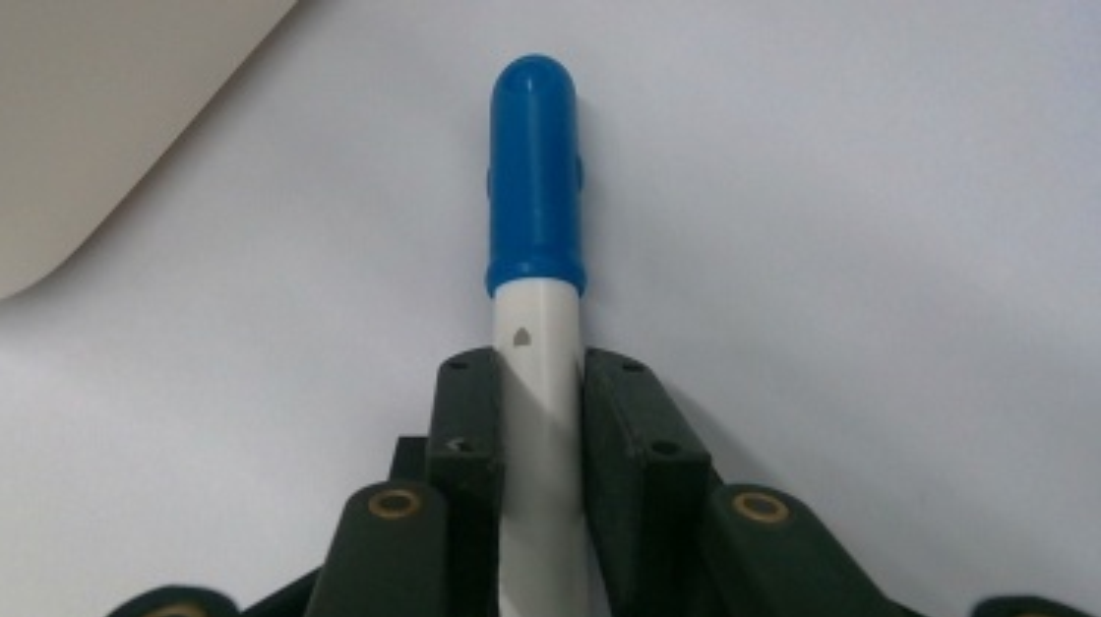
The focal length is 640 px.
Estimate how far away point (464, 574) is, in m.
0.075
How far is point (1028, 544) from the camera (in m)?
0.099
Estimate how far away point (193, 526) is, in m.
0.118
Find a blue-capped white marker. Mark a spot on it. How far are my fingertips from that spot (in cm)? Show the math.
Where the fingertips would meet: pixel (525, 392), depth: about 11.2 cm
Blue-capped white marker: pixel (538, 278), depth: about 9.2 cm
Ahead = object depth - fingertip depth = 9.2 - 11.2 = -2.0 cm
Right of the fingertips: about 0.0 cm
Down from the fingertips: about -1.7 cm
Total distance = sqrt(ahead^2 + right^2 + down^2) = sqrt((-2.0)^2 + 0.0^2 + (-1.7)^2) = 2.6 cm
